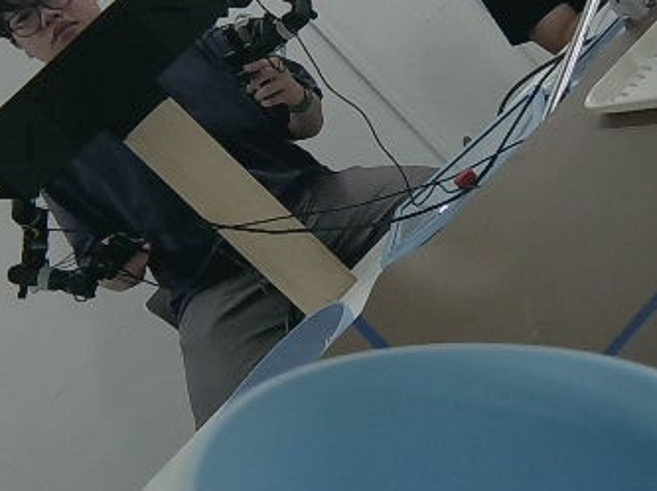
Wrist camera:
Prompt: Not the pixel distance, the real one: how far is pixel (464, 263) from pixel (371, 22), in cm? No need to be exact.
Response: Approximately 217 cm.

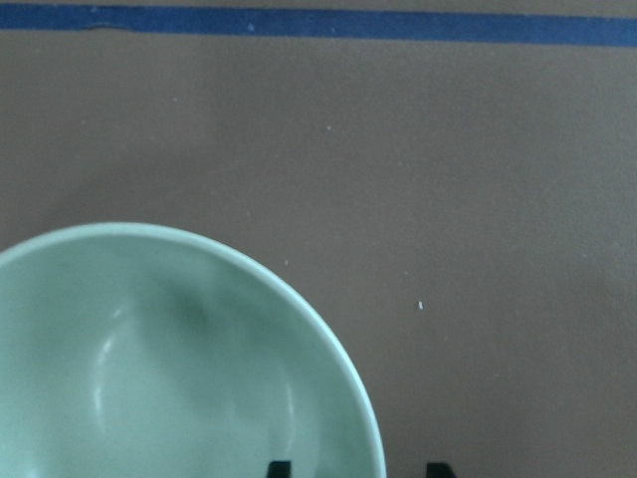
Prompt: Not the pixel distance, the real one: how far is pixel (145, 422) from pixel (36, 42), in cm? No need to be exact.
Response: Approximately 15 cm.

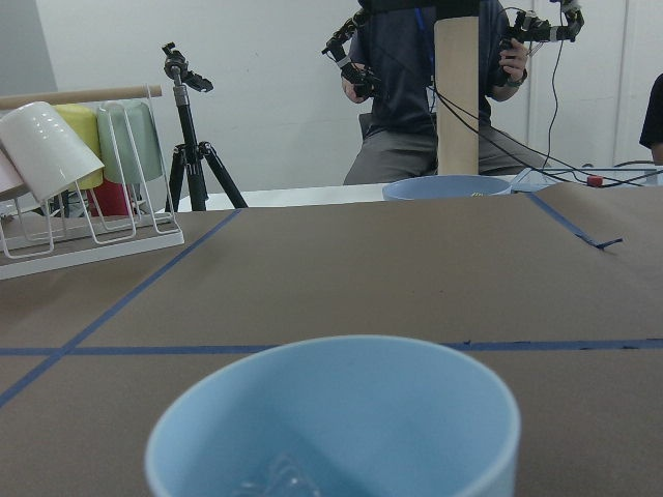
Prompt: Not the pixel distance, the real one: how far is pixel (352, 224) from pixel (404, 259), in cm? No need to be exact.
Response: Approximately 14 cm.

